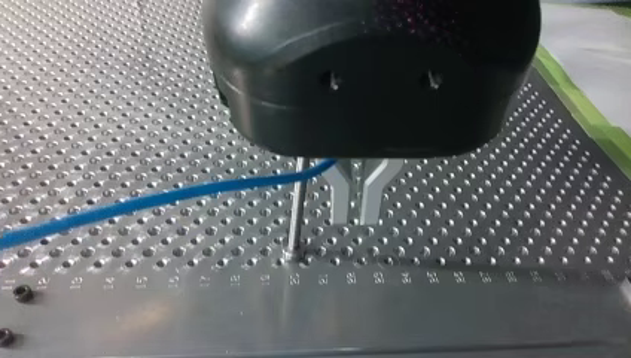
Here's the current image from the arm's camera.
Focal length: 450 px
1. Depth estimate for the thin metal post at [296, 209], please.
Approx. 11.6 inches.
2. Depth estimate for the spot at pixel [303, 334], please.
Approx. 11.0 inches.
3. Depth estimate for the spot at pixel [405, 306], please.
Approx. 12.0 inches.
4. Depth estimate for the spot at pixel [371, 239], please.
Approx. 13.6 inches.
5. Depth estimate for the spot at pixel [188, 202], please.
Approx. 14.0 inches.
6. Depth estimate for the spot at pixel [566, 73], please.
Approx. 23.9 inches.
